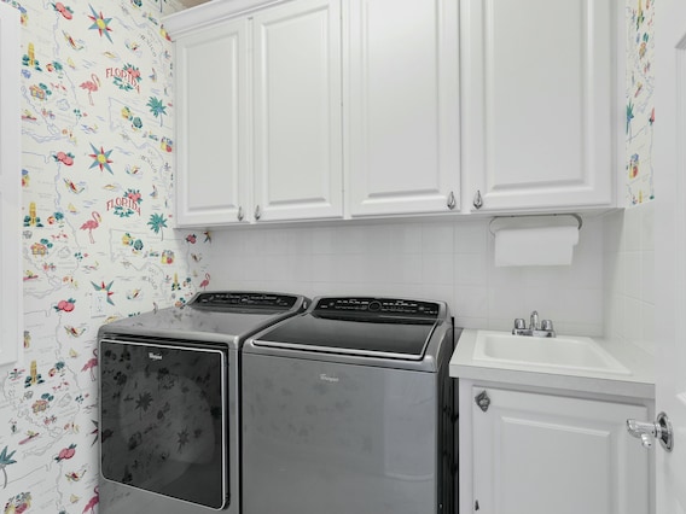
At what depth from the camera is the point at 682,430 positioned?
61cm

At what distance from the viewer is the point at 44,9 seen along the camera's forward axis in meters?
1.34

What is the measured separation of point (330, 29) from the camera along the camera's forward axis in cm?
154

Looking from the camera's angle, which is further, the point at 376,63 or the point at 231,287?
the point at 231,287

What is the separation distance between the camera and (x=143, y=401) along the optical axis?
1467 mm

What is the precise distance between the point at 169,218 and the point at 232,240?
0.37 meters

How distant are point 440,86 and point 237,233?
4.44 ft

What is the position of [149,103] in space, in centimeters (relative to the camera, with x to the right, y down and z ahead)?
(-96, -76, 177)

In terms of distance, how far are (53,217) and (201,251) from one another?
0.79 metres

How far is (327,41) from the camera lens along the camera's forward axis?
155cm

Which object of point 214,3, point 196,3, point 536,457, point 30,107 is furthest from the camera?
point 196,3

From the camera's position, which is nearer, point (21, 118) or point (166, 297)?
point (21, 118)

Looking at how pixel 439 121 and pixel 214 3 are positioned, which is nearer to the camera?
pixel 439 121

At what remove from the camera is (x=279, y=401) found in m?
1.27

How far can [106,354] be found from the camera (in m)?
1.51

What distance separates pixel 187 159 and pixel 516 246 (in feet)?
5.34

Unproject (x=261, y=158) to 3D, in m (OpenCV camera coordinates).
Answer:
(-0.38, -0.46, 1.69)

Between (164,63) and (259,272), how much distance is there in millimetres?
1188

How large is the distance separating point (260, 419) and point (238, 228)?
111cm

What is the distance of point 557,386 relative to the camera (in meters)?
1.03

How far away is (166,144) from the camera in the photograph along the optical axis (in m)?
1.86

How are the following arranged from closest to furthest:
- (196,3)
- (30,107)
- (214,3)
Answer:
(30,107) → (214,3) → (196,3)

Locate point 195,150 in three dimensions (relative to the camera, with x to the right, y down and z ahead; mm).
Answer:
(-757, -547, 1837)
